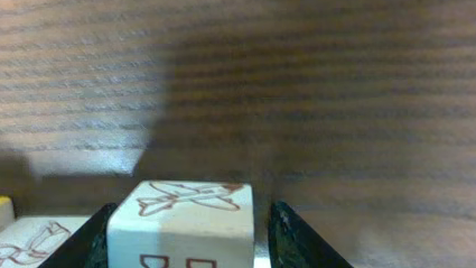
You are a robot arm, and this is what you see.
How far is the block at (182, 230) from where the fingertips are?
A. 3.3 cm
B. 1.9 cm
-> B.
